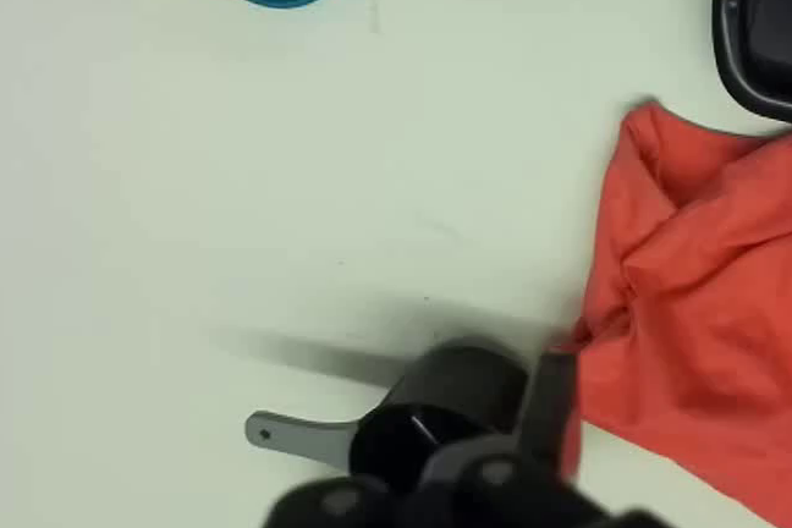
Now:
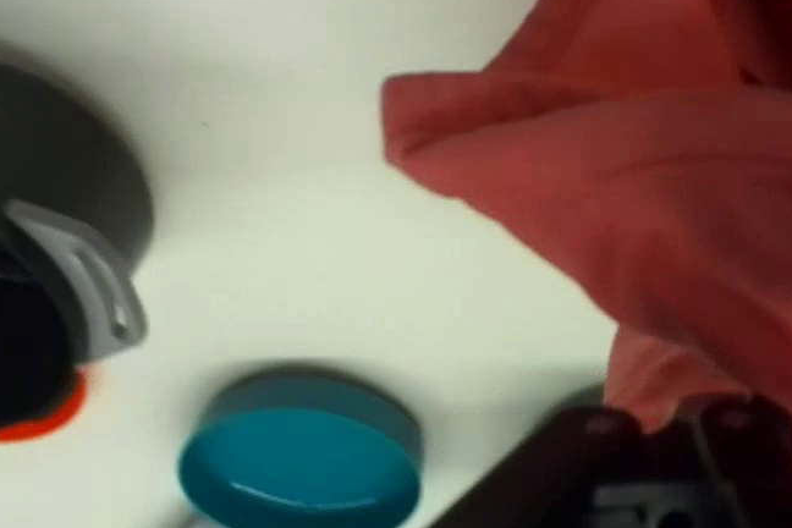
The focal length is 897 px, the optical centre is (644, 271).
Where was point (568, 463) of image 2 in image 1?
on the gripper
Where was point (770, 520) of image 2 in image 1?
on the gripper
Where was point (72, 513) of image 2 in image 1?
out of view
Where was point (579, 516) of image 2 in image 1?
on the gripper
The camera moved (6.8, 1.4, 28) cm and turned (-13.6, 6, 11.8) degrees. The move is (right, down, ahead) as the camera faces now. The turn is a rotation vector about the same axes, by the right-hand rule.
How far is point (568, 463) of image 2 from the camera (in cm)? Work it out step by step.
Same point in image 1: it moves with the camera, so can't triangulate
Estimated depth ≈ 11.5 cm
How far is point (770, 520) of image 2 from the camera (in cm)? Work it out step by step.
Same point in image 1: it moves with the camera, so can't triangulate
Estimated depth ≈ 9.7 cm
